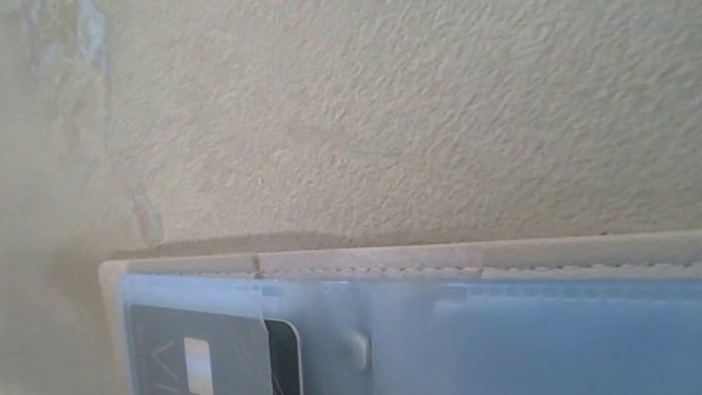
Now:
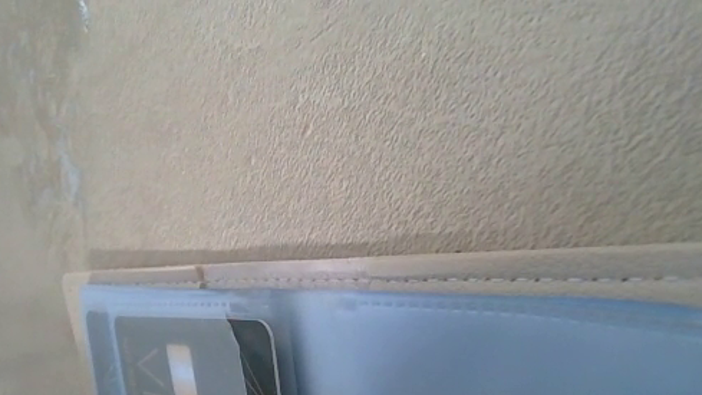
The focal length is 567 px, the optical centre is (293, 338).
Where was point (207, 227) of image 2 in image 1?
[300, 93]
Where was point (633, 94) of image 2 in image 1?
out of view
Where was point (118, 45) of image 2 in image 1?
out of view
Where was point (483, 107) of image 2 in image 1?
out of view
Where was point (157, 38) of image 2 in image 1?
out of view
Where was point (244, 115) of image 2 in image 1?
out of view
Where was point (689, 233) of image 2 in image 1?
out of view
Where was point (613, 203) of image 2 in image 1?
out of view
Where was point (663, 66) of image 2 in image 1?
out of view
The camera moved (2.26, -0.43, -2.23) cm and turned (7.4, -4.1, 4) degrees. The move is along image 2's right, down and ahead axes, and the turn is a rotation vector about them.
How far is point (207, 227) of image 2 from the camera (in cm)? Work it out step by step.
Match in image 1: (300, 93)
Lens distortion: small
Without the rotation = (300, 93) rotated by (-7.4, 4.1, -4) degrees = (326, 174)
Parallax in x = 326 − 207 = 119 px
Pixels from centre = 326 − 293 = 33 px
Depth = (focal length × move right − pixels from centre × move ahead) / parallax = (567 × 2.26 − 33 × (-2.23)) / 119 = (1281.42 − (-73.59)) / 119 = 1355.01 / 119 = 11.4 cm
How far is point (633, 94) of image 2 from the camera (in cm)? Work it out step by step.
Match in image 1: out of view, so can't triangulate
Depth ≈ 5.6 cm
